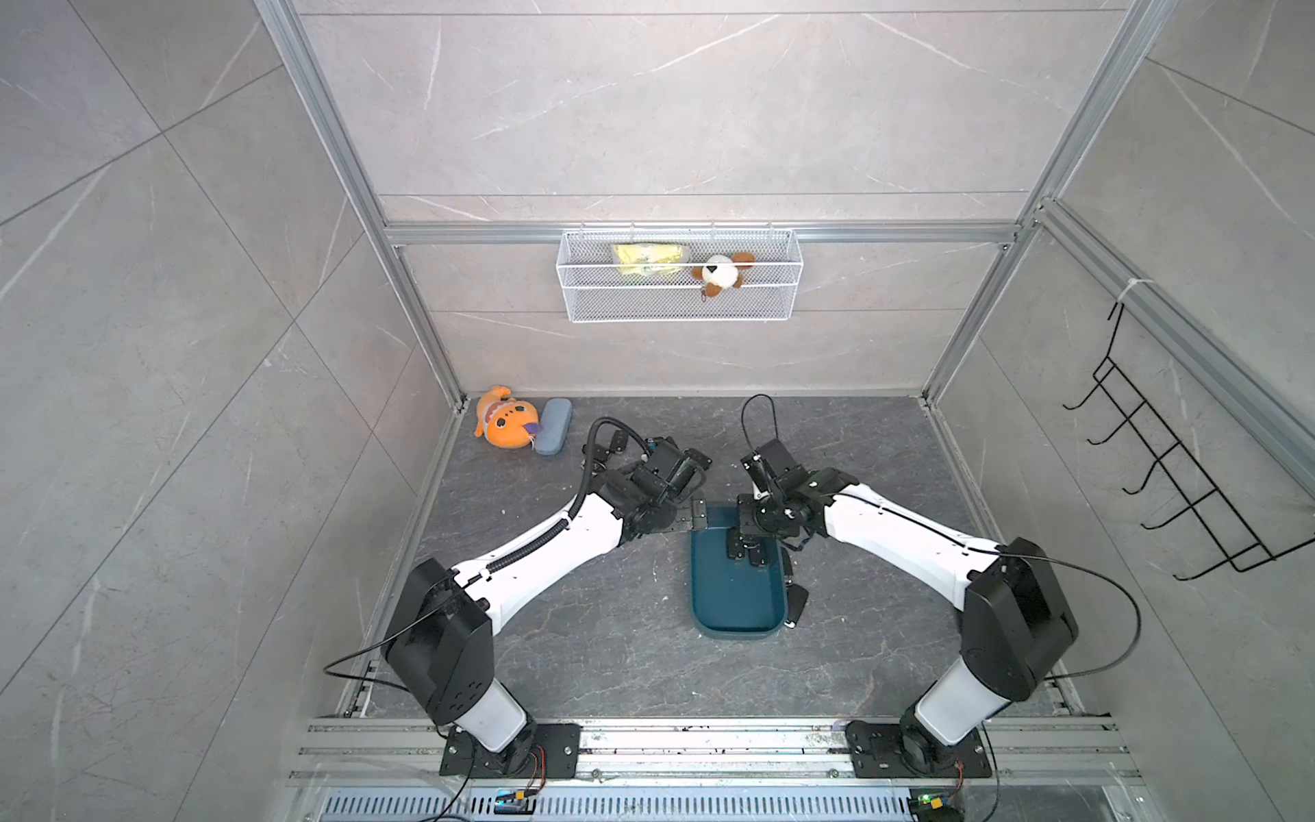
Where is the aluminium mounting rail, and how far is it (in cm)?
(1029, 753), 76.3 cm
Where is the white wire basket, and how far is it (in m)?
(713, 275), 0.873 m
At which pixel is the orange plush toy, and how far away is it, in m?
(505, 420), 1.070 m
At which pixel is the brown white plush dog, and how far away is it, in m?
(718, 273), 0.872 m
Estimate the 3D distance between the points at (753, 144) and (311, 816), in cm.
121.6
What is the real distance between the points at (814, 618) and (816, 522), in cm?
33.7
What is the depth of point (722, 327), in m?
1.126
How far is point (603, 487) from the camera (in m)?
0.592
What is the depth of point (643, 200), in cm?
90.4
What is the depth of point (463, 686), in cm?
44.6
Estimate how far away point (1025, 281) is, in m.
0.971
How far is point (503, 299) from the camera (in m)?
1.067
